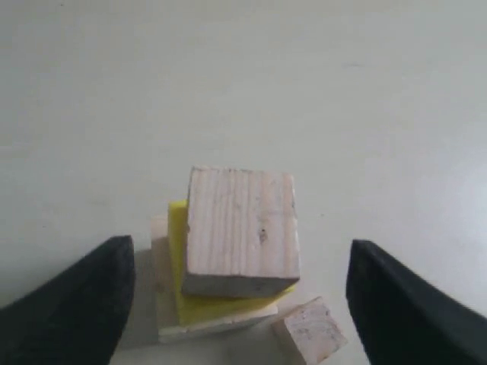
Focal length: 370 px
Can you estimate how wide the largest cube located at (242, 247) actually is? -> 4.9cm
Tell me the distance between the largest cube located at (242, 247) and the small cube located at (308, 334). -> 17.2cm
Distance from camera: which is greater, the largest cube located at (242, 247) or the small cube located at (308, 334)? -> The small cube
